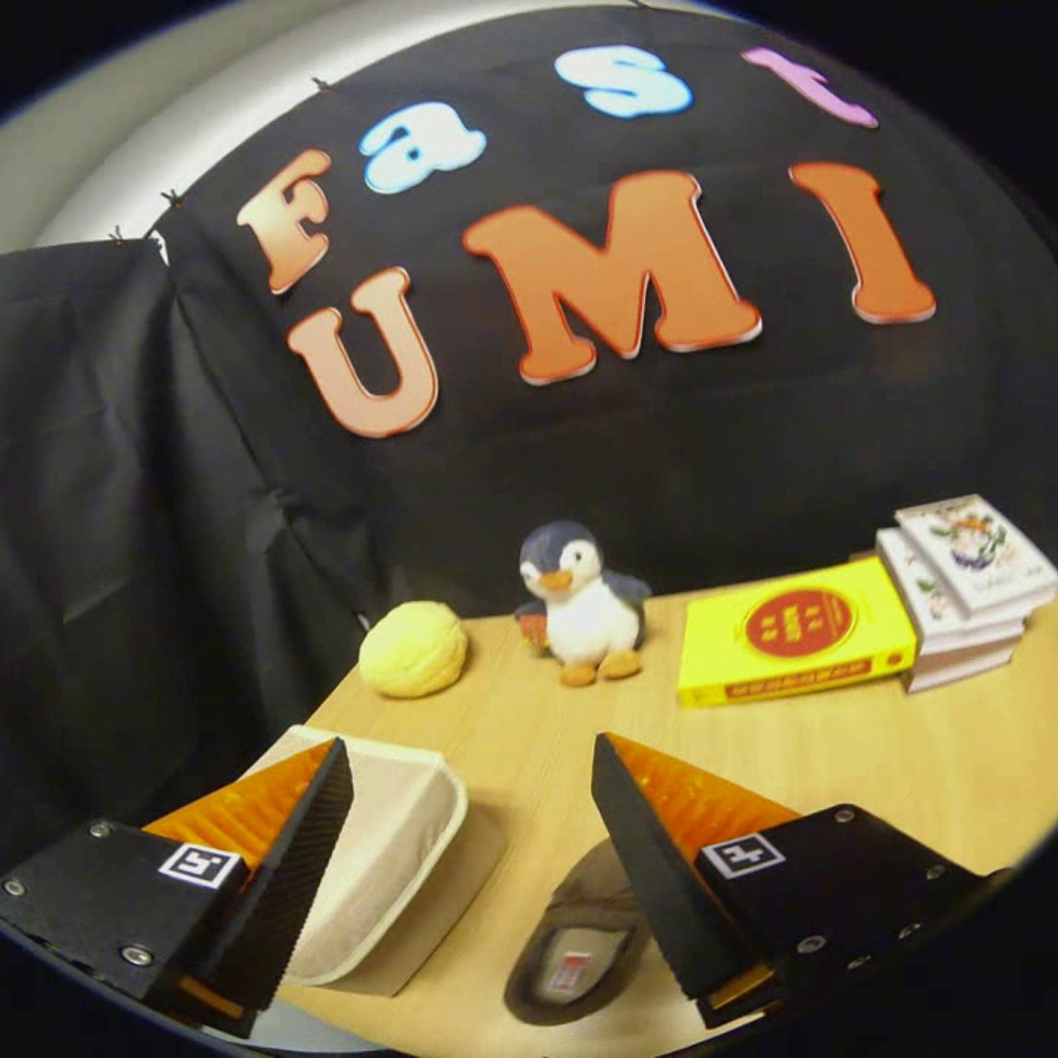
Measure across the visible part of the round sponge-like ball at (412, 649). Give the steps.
Physical size ≈ 15.1 cm
Endpoints: (360, 649), (466, 649)
Apparent size = 466 - 360 = 106 px
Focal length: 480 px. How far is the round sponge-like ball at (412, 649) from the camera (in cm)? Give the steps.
Distance = focal length × physical size / apparent size = 480 × 15.1 / 106 = 68.4 cm
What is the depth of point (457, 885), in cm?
30.9
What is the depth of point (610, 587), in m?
0.575
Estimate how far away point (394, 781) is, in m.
0.313
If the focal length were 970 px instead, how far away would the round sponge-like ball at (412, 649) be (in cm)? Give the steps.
Distance = focal length × physical size / apparent size = 970 × 15.1 / 106 = 138.2 cm
